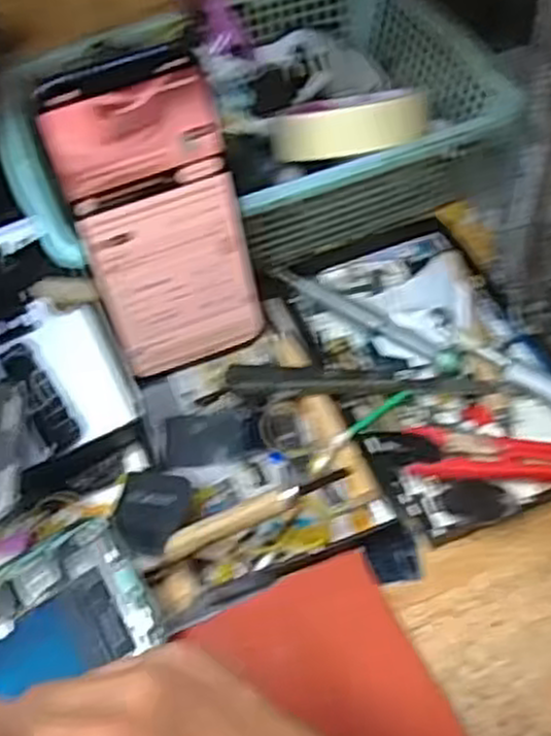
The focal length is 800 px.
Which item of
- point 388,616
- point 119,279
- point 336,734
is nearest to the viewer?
point 336,734

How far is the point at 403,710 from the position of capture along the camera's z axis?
0.317 m

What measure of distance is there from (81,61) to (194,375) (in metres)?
0.210

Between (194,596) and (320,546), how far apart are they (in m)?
0.061

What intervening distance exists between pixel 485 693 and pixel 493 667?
0.037 feet

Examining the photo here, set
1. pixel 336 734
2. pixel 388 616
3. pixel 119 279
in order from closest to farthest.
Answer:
1. pixel 336 734
2. pixel 388 616
3. pixel 119 279

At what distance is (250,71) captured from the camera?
0.492 metres

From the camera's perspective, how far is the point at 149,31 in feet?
1.601

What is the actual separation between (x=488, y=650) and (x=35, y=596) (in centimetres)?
19.3

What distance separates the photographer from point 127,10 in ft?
1.634

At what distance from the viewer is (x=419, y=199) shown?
47.8cm

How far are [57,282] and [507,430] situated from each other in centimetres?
23.7

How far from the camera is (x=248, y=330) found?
428 mm

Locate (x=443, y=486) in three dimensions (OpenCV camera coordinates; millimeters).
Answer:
(78, 55, 379)

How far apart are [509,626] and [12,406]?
233mm

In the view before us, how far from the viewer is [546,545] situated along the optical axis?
1.197 ft

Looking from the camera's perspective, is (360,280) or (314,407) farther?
(360,280)

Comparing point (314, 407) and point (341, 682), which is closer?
point (341, 682)

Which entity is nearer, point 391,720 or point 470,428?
point 391,720

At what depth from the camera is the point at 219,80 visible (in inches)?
19.03

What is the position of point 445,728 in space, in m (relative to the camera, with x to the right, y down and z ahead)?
(0.065, 0.139, 0.314)

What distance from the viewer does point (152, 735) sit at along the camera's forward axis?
206mm

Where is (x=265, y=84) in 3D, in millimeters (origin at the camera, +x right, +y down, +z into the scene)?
(-7, -174, 494)
